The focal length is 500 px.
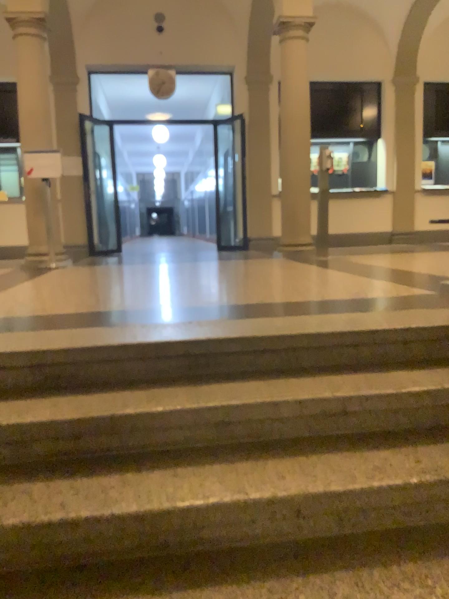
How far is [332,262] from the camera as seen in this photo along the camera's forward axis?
4.47 metres

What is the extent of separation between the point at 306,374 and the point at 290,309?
51cm

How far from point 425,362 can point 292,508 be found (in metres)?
0.93

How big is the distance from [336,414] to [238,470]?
0.45 metres

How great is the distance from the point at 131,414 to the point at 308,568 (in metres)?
0.71

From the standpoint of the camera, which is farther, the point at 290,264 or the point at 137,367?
the point at 290,264

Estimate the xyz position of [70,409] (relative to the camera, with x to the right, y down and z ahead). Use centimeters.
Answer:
(-50, 38, 166)

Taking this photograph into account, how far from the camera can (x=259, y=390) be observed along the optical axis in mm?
1755

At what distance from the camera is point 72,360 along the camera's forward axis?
1933 mm

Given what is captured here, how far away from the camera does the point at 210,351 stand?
78.7 inches

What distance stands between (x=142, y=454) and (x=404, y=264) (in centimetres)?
301

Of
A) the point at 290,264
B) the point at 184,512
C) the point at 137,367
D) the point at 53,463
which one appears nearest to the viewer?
the point at 184,512

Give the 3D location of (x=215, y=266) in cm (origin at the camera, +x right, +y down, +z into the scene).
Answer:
(-7, -23, 448)

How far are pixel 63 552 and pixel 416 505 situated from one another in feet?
3.29

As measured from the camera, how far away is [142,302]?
110 inches

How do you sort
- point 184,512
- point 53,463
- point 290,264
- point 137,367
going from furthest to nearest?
point 290,264, point 137,367, point 53,463, point 184,512

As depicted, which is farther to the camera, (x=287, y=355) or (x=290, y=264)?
(x=290, y=264)

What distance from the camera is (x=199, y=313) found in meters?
2.40

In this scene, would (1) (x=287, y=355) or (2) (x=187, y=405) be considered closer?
(2) (x=187, y=405)

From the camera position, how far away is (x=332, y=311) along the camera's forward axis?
91.2 inches

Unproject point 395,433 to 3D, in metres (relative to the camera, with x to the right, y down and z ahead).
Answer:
(0.58, 0.48, 1.72)

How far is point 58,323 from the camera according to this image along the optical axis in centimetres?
232

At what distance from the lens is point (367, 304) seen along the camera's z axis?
246 centimetres
